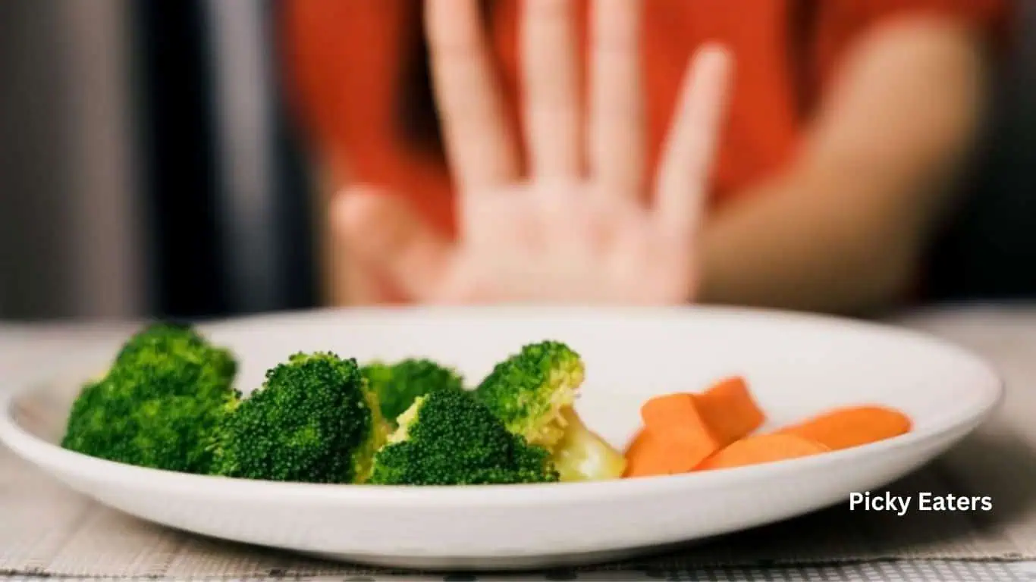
distance from the broccoli floret @ [458, 446] to the carrot piece @ [852, 426] = 111 mm
estimated 3D distance, the spot at [610, 355] to the spot at [757, 355] = 48 mm
depth of the spot at [321, 442] = 423 mm
less depth (the broccoli floret @ [458, 446] vs the spot at [757, 355]) = the broccoli floret @ [458, 446]
the spot at [321, 442] distance from the spot at [409, 452] = 22 mm
the spot at [409, 452] camera range = 420 mm
the carrot piece @ [852, 426] range from camera = 458 mm
